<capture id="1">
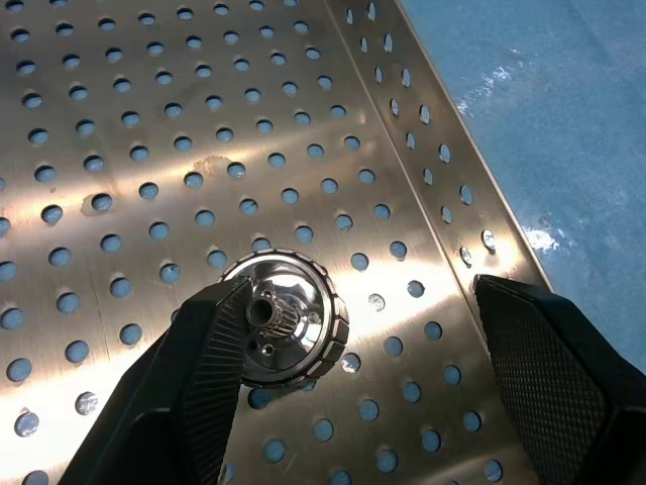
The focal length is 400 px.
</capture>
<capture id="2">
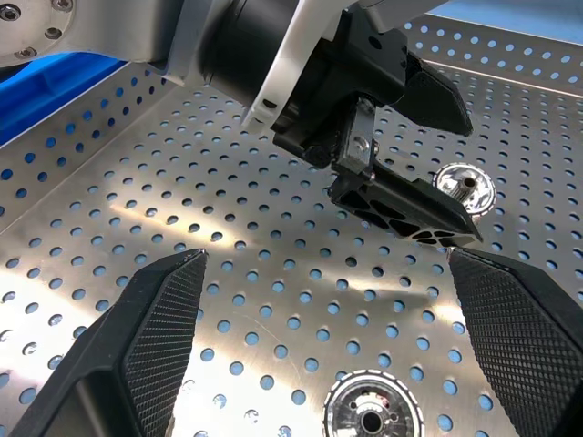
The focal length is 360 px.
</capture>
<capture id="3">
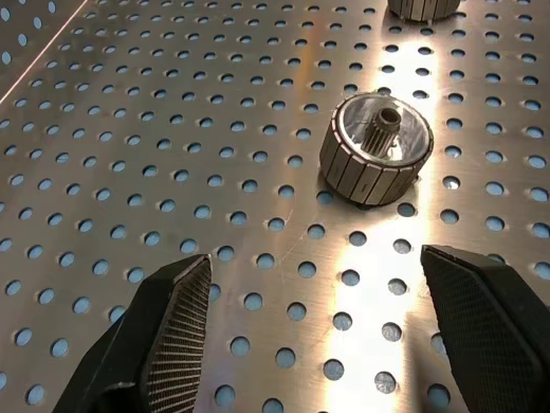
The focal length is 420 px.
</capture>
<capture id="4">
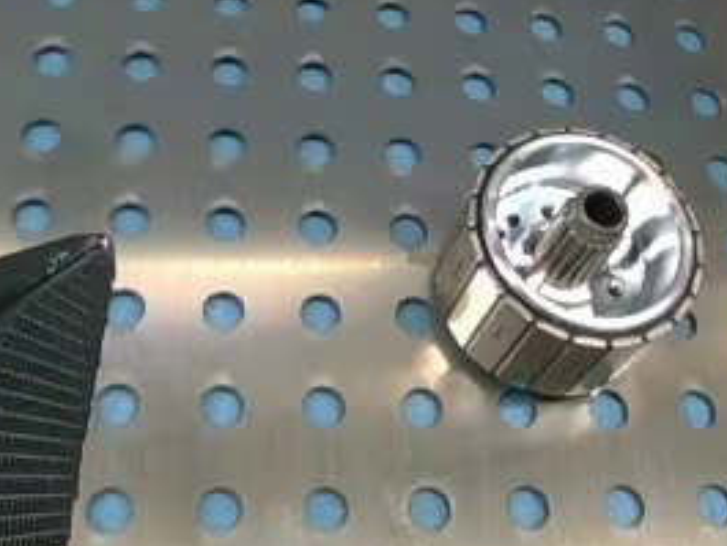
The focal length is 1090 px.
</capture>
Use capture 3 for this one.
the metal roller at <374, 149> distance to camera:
14.4 centimeters.
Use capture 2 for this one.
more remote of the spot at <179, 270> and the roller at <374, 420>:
The roller at <374, 420>.
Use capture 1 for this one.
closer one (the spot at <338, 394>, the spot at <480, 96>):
The spot at <338, 394>.
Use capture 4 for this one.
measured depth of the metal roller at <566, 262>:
18.2 centimeters.
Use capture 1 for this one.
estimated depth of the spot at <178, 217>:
15.0 centimeters.
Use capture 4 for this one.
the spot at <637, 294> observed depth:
18.4 centimeters.
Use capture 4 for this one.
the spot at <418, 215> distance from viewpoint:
21.4 centimeters.
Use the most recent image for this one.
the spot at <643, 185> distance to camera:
19.0 centimeters.
